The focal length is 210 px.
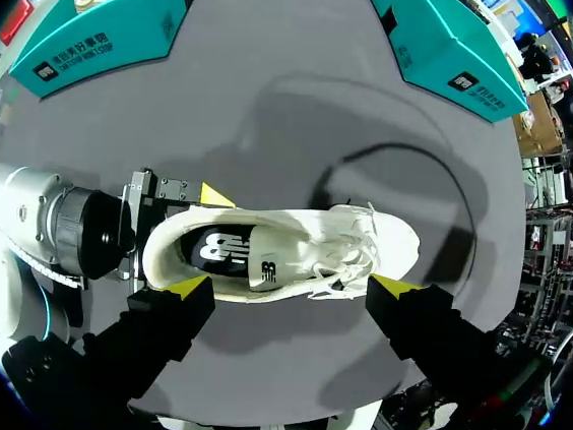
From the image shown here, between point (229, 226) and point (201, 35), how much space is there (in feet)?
1.01

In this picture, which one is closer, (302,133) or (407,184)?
(302,133)

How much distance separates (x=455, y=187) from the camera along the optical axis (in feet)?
0.99

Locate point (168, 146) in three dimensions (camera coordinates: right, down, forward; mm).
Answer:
(-149, -83, 231)

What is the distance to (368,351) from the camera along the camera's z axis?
0.890ft

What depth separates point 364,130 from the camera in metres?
0.27

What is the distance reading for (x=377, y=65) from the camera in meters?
0.28

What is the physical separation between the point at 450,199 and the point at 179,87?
1.537 ft

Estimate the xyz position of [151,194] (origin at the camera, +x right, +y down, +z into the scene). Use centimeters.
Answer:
(-12.7, -1.7, 17.5)

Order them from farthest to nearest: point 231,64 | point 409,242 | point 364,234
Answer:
point 231,64
point 409,242
point 364,234

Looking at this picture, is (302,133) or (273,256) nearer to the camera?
(273,256)

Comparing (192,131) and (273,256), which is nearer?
(273,256)

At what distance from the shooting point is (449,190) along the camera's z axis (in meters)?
0.30

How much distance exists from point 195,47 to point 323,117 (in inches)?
9.03

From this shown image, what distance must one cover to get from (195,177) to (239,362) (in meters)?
0.25

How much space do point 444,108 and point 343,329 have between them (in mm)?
440

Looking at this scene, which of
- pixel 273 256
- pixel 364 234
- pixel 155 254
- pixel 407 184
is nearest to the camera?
pixel 155 254

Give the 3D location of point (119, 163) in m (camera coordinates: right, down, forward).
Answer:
(-0.224, -0.065, 0.218)

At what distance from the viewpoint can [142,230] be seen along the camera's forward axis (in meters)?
0.17

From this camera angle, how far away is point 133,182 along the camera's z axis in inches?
6.33

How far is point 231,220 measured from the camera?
15.7 centimetres

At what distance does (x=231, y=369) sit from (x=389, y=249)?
0.26 metres

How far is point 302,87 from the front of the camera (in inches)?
10.17
